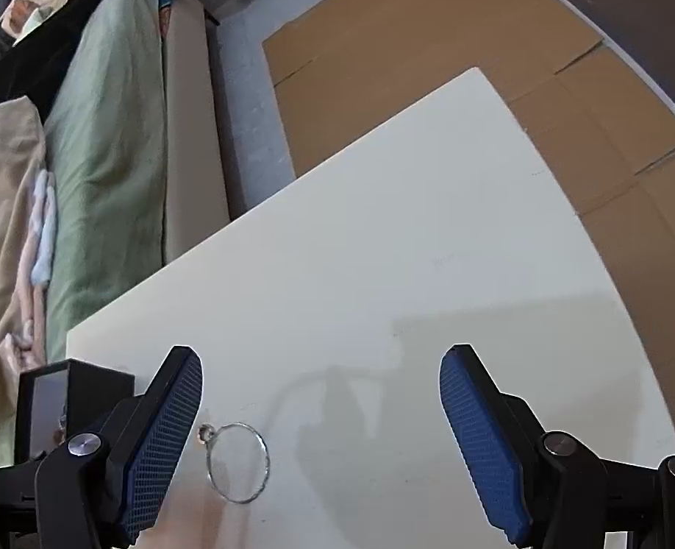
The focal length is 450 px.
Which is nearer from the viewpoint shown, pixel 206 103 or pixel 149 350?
pixel 149 350

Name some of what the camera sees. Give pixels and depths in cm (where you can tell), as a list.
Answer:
- black box (69, 395): 26.4 cm
- bangle (238, 461)

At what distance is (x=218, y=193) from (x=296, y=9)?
2.334ft

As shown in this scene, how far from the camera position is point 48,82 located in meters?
0.790

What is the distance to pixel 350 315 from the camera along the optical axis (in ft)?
0.780

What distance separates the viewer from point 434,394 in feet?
0.655

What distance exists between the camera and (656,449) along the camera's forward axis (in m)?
0.136

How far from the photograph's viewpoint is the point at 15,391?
419 mm

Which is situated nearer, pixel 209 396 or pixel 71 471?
pixel 71 471

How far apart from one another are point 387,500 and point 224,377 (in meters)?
0.129

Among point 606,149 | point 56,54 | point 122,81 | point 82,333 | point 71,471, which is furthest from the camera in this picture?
point 56,54

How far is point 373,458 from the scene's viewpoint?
205 mm

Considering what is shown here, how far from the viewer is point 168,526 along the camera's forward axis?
0.256 metres

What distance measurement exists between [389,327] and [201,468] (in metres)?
0.151

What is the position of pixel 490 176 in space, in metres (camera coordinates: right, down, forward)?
(0.077, -0.048, 0.215)

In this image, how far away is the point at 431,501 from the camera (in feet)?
0.601

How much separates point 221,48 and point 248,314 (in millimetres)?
1331

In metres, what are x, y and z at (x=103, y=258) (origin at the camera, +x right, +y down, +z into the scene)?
(-0.291, -0.016, 0.512)
